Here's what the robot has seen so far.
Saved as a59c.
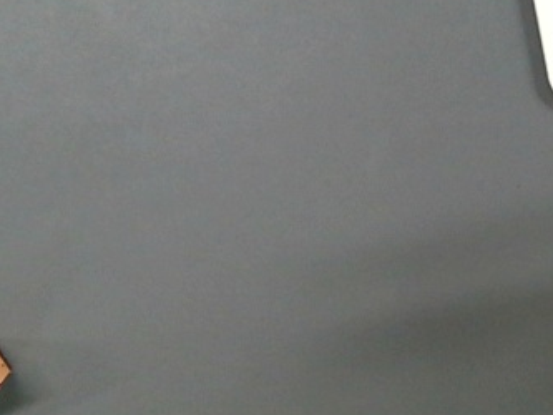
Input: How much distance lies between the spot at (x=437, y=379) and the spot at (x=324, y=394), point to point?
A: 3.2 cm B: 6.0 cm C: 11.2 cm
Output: C
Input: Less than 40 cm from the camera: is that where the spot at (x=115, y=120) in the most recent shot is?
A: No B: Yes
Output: A
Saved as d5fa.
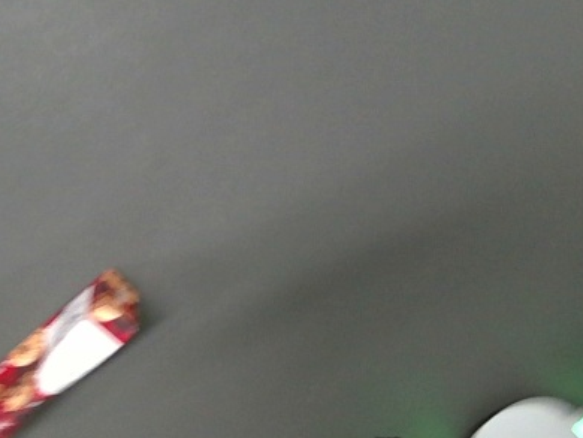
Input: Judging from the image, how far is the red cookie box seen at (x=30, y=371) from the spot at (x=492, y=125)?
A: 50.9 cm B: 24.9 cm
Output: A
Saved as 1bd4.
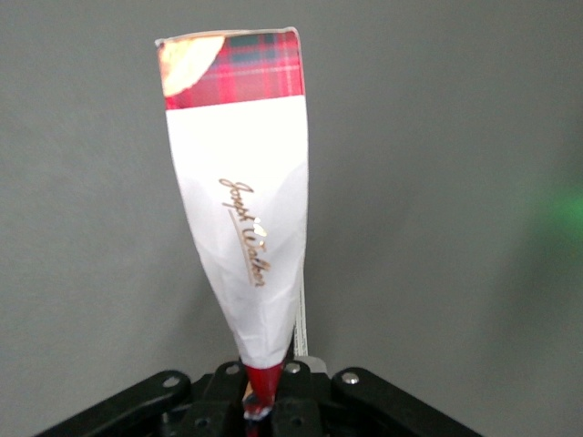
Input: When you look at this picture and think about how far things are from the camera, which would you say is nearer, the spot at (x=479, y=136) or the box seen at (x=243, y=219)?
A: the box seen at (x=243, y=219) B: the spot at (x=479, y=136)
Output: A
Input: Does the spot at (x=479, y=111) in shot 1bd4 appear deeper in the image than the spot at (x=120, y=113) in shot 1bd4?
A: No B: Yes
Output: B
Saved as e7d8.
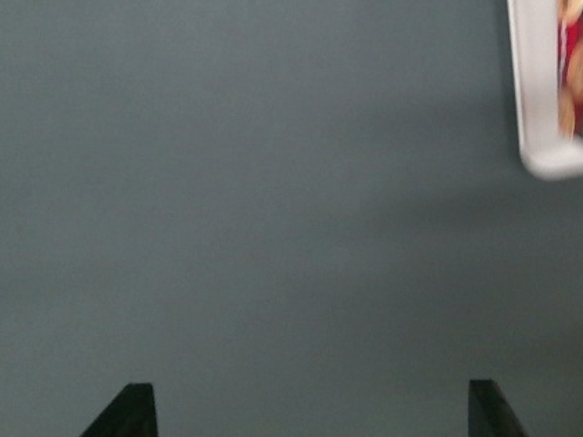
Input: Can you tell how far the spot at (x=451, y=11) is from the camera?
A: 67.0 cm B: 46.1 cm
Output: B
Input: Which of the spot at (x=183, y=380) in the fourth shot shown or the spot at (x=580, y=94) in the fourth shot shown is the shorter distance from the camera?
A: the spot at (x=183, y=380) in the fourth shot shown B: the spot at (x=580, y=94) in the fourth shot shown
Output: B
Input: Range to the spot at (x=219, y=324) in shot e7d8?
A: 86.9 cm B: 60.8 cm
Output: B
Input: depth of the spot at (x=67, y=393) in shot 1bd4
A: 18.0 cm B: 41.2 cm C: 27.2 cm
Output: C
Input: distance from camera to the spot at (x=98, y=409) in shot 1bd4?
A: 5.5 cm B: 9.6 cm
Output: B
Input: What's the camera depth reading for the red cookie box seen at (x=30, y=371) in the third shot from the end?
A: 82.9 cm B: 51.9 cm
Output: B
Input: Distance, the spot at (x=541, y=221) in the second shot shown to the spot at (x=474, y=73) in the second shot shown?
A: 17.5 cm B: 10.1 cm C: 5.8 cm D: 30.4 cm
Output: A
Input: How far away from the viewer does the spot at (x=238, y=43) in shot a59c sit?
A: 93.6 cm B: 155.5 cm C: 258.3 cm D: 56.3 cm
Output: D
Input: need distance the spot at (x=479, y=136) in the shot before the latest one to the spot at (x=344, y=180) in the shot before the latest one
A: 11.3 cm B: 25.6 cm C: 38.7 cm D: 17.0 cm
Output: D
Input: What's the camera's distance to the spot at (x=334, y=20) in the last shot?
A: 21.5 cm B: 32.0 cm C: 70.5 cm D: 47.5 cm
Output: D
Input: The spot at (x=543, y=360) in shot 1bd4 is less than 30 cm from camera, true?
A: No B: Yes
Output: A
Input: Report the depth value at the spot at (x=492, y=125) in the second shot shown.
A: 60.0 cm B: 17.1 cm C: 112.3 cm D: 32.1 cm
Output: A
